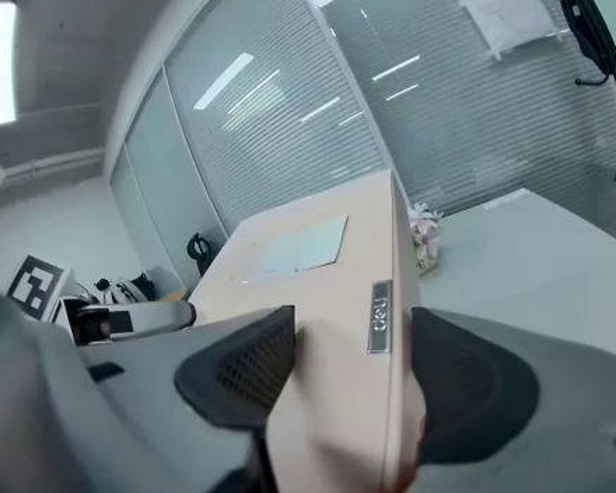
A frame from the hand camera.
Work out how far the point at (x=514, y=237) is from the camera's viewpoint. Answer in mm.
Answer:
367 mm
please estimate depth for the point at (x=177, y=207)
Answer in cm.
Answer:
157.3 cm
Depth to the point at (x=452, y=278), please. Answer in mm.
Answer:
412 mm
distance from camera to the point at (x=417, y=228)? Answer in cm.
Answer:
40.6 cm
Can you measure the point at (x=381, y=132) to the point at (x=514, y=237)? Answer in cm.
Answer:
58.5 cm
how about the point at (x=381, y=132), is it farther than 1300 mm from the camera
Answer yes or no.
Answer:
no
